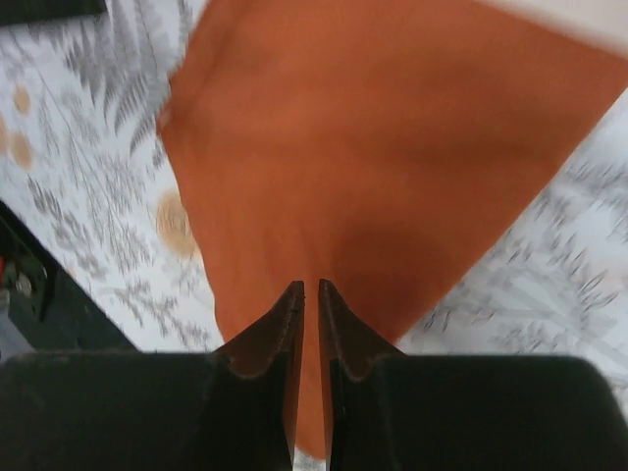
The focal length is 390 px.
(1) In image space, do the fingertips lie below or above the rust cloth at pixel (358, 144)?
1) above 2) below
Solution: 2
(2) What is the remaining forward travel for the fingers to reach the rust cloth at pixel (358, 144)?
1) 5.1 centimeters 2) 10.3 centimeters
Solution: 1
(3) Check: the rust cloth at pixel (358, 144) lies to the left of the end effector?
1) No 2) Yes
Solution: 1
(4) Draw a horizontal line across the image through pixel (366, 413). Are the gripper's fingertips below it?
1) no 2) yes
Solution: 1
